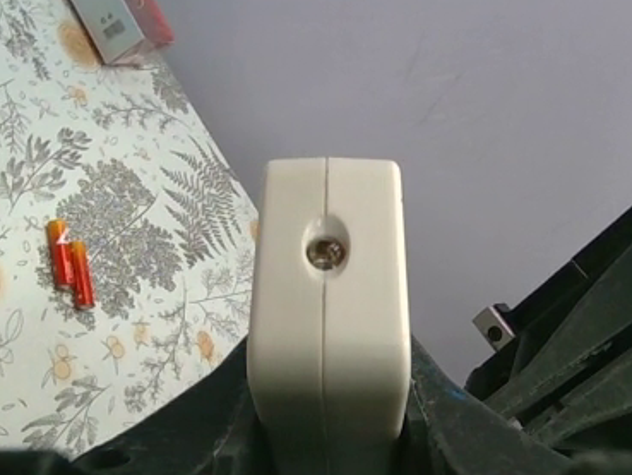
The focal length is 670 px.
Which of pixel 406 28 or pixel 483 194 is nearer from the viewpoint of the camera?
pixel 406 28

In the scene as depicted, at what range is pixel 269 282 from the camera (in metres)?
0.081

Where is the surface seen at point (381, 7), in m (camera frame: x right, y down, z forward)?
(0.060, -0.211, 0.622)

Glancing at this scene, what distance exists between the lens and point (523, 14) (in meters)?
0.598

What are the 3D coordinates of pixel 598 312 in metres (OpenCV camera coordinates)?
(0.083, 0.022, 0.193)

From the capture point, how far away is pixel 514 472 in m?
0.070

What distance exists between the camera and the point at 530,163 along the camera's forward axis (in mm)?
649

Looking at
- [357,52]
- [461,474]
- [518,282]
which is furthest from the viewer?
[518,282]

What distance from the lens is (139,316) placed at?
454 millimetres

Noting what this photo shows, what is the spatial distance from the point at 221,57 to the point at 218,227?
184 millimetres

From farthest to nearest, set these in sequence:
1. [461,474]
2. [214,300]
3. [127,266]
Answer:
[214,300], [127,266], [461,474]

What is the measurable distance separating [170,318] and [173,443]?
0.411 meters

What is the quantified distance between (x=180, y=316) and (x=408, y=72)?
1.045ft

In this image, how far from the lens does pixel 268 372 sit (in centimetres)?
7.8

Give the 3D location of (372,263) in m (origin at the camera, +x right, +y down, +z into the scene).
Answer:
(0.007, 0.003, 0.082)

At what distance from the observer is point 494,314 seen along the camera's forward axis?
25.1 centimetres

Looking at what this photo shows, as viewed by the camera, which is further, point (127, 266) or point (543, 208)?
point (543, 208)

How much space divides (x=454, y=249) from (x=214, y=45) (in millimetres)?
317

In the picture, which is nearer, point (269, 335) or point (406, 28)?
point (269, 335)

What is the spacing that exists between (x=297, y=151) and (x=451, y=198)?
16.4 centimetres

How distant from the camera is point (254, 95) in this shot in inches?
26.65

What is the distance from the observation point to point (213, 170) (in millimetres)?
630
